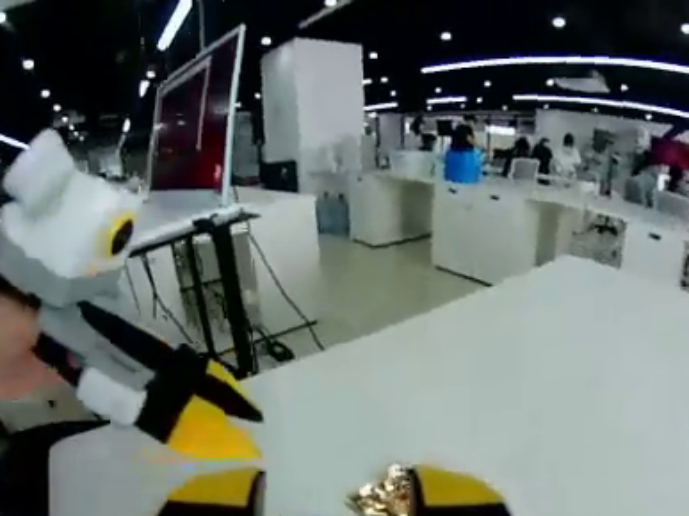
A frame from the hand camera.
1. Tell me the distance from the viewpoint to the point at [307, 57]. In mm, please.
3997 millimetres
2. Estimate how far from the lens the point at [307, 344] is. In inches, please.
79.5 inches
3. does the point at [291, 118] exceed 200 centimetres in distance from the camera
Yes
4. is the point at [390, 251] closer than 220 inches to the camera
Yes
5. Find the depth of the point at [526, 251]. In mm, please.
2501 millimetres
